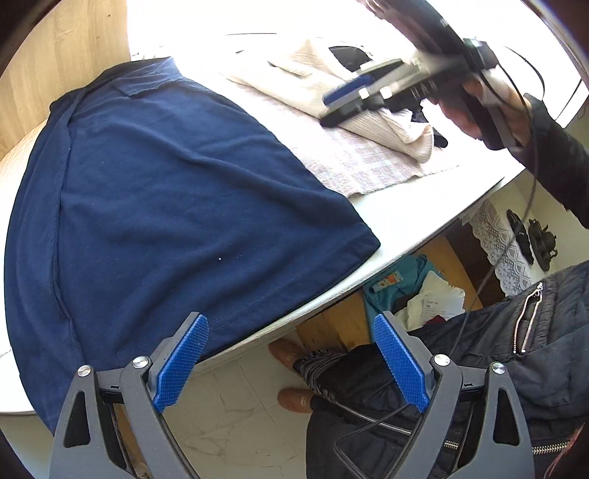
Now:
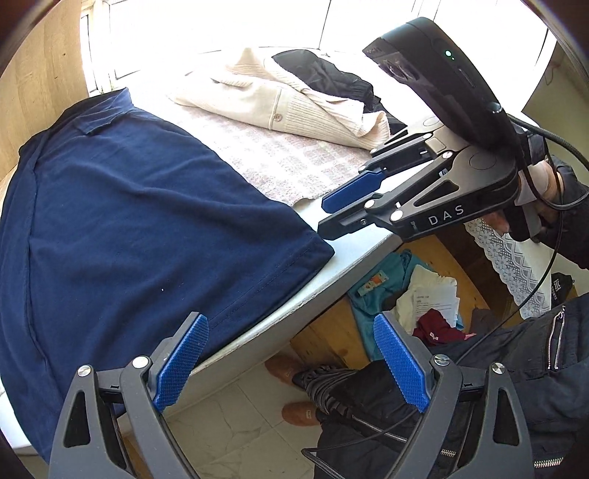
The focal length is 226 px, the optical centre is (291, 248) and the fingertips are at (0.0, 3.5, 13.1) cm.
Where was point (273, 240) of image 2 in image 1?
[329, 226]
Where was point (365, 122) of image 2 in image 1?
[412, 130]
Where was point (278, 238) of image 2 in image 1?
[334, 225]
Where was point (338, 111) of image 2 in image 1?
[390, 116]
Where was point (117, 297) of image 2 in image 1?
[167, 262]
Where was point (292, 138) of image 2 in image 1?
[345, 133]
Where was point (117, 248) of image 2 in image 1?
[169, 212]
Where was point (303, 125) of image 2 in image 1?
[357, 123]
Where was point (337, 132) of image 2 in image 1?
[387, 135]
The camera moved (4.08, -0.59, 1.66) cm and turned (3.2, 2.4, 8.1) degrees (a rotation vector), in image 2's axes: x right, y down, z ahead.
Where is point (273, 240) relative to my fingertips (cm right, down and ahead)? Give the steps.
Match in image 1: (329, 226)
Lens distortion: small
With the camera's turn undone = (329, 226) rotated by (-3.2, -2.4, -8.1) degrees = (317, 234)
Disparity in x = 317 - 273 = 44 px
Pixels from centre = 317 - 291 = 26 px
Depth = (focal length · move right - pixels from centre · move ahead) / disparity = (226 · 4.08 - 26 · 1.66) / 44 = (922.08 - 43.16) / 44 = 878.92 / 44 = 20.0 cm
Right of the camera = (x - centre x) · depth / focal length = (273 - 291) · 20.0 / 226 = -1.6 cm
Down from the camera = (y - centre y) · depth / focal length = (240 - 248) · 20.0 / 226 = -0.7 cm
Offset = (right, down, depth) - fingertips = (-1.6, -0.7, 20.0) - (0.0, 3.5, 13.1) = (-1.6, -4.2, 6.9) cm
If I closed now, would that point be between the fingertips? no
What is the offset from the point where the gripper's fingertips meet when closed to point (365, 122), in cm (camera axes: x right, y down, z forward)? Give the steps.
Match in image 1: (412, 130)
Lens distortion: too large to triangulate
Depth by eye ≈ 26.4 cm
Right of the camera ≈ 10.2 cm
Down from the camera ≈ -17.3 cm
Offset = (right, down, depth) - fingertips = (10.2, -17.3, 26.4) - (0.0, 3.5, 13.1) = (10.2, -20.8, 13.3) cm
If I closed now, would that point be between the fingertips? no
